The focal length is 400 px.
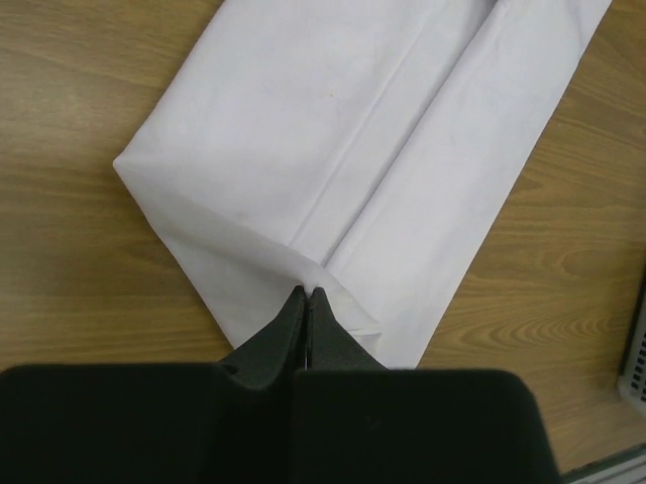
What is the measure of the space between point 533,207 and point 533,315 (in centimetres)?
10.6

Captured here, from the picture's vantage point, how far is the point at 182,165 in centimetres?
19.3

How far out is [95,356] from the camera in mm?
198

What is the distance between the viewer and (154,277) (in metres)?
0.204

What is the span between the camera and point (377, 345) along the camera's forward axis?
0.278 metres

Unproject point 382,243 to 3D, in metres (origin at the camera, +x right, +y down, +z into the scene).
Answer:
(0.038, -0.002, 0.265)

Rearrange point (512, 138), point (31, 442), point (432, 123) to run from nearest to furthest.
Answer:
point (31, 442) → point (432, 123) → point (512, 138)

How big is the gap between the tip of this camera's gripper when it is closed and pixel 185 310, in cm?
9.8

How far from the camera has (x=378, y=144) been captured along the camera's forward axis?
0.819ft

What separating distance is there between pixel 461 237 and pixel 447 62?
12.4 centimetres

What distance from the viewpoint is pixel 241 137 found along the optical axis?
206mm

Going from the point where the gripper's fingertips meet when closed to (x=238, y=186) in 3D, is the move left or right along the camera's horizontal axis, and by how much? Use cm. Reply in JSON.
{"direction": "left", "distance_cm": 4.0}

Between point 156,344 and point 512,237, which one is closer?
point 156,344

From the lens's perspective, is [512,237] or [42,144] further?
[512,237]

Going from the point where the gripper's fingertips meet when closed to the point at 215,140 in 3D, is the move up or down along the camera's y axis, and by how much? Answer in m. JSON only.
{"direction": "up", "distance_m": 0.073}

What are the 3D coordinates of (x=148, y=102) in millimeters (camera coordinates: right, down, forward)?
(-84, -69, 186)

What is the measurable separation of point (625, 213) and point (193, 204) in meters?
0.444

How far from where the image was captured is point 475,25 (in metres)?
0.266

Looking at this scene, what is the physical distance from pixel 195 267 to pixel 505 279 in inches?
10.36

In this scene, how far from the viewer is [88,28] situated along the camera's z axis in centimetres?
16.9

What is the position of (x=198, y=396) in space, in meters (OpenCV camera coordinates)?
(-0.011, 0.013, 0.033)

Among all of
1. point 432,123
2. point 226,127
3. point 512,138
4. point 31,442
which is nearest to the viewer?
point 31,442

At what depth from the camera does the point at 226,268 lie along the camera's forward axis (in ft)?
0.666

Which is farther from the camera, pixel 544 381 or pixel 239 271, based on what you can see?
pixel 544 381

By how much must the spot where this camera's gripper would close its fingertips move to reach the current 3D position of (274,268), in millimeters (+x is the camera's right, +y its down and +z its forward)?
(-19, -8, 47)

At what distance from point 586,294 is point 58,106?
0.474 meters

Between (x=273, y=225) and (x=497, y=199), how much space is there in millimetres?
188
